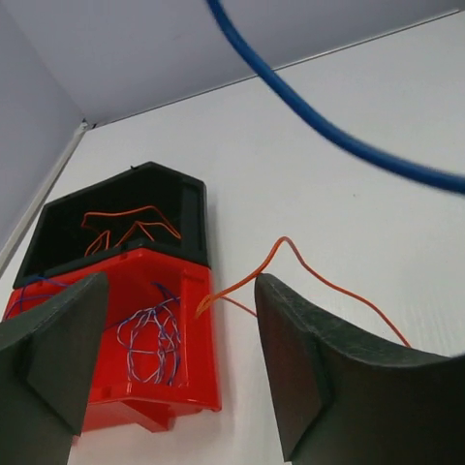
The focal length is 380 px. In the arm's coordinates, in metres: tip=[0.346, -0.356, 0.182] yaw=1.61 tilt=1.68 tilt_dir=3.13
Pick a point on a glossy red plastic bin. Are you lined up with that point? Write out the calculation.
Glossy red plastic bin: at (120, 401)
Going straight down, the gripper lands at: (293, 420)
Gap right in the image ≈ -0.090 m
Gap up in the image ≈ 0.003 m
Image right, in the arm's axes = (cos(yaw), sin(yaw)) = (cos(1.61), sin(1.61)) = (-0.039, 0.999)
Image up, in the arm's axes = (-sin(yaw), cos(yaw)) = (-0.999, -0.039)
Move = gap right · image right + gap up · image up = -0.090 · (-0.039, 0.999) + 0.003 · (-0.999, -0.039) = (0.001, -0.090) m
Target = tip + move = (0.346, -0.356) + (0.001, -0.090) = (0.347, -0.446) m
Length of the move = √(0.001² + (-0.090)²) = 0.090 m
Lined up (within 0.02 m)? 0.090 ≥ 0.02, so no
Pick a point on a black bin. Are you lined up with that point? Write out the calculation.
Black bin: at (60, 241)
Going straight down, the gripper lands at: (293, 420)
Gap right in the image ≈ -0.205 m
Gap up in the image ≈ 0.201 m
Image right, in the arm's axes = (cos(yaw), sin(yaw)) = (cos(1.61), sin(1.61)) = (-0.039, 0.999)
Image up, in the arm's axes = (-sin(yaw), cos(yaw)) = (-0.999, -0.039)
Move = gap right · image right + gap up · image up = -0.205 · (-0.039, 0.999) + 0.201 · (-0.999, -0.039) = (-0.193, -0.213) m
Target = tip + move = (0.346, -0.356) + (-0.193, -0.213) = (0.153, -0.569) m
Length of the move = √((-0.193)² + (-0.213)²) = 0.287 m
Lined up (within 0.02 m)? 0.287 ≥ 0.02, so no
